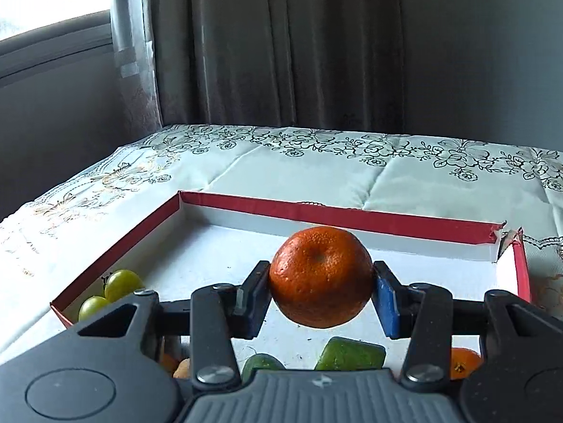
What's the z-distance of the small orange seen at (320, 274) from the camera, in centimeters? 12.0 cm or so.
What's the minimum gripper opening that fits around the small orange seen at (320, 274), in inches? I'd put it at 1.4 in.
